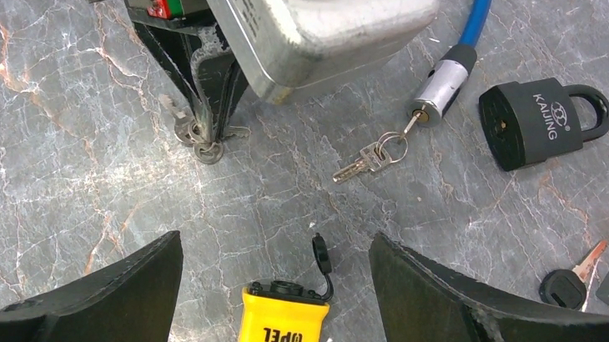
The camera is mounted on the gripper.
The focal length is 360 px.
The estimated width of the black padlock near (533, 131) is 2.0 inches.
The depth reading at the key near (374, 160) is 9.5 inches.
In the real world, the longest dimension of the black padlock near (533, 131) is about 3.5 inches.
